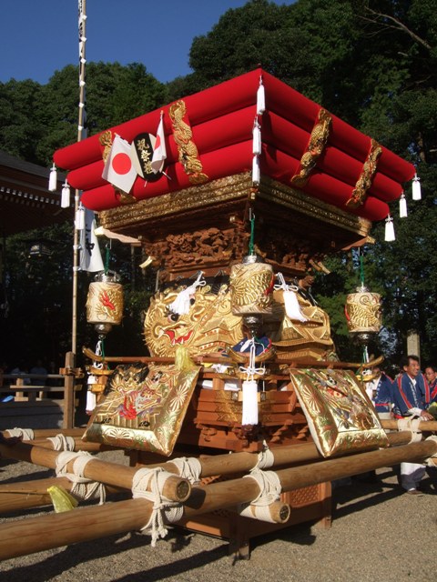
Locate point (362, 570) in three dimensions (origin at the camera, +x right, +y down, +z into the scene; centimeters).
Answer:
(98, 190, 374)

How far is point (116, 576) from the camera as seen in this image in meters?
3.50

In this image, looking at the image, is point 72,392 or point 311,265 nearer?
point 311,265

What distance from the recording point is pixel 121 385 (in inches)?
178

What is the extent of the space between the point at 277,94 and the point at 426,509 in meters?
4.20

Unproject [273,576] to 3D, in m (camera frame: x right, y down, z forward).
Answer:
(0.36, 1.88, 3.62)

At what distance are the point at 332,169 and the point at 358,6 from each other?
14.3 meters

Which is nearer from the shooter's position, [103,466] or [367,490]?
[103,466]

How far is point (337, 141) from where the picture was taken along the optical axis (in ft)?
15.2

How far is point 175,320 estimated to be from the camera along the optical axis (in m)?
5.02

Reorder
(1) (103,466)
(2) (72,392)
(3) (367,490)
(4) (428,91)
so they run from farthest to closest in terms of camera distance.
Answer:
(4) (428,91) > (2) (72,392) > (3) (367,490) > (1) (103,466)

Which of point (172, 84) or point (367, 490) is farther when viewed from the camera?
point (172, 84)

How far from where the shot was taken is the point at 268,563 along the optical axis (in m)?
3.88

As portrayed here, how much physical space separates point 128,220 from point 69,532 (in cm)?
332

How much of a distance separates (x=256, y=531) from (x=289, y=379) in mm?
1143

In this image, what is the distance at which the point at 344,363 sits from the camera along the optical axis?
15.8 feet

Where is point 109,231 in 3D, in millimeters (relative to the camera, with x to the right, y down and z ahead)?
(-1088, -596, 5512)

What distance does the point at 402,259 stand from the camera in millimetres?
14867

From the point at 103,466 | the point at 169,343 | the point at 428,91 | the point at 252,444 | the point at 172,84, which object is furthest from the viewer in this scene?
the point at 172,84

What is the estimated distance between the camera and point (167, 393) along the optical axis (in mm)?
4086

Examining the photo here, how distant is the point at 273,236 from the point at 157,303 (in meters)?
1.26

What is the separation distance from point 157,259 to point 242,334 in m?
1.47

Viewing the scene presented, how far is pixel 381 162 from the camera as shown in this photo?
16.9 ft
